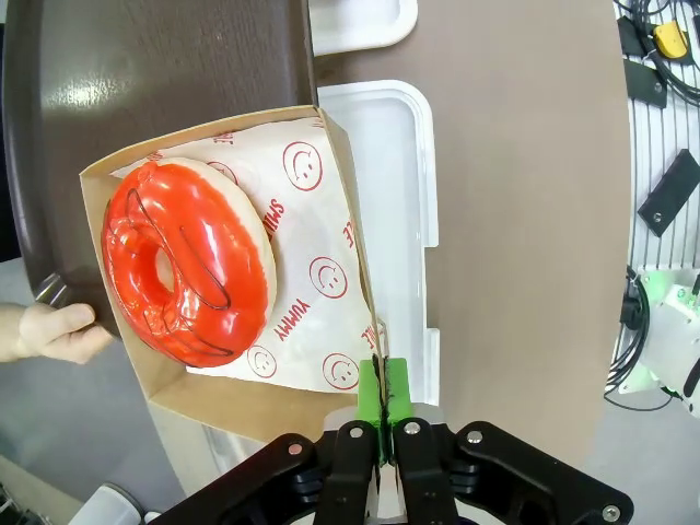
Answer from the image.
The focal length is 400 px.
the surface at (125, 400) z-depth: 1865 millimeters.
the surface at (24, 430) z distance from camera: 2337 millimeters.
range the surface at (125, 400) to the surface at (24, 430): 1725 millimeters.
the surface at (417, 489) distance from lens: 76 millimeters.
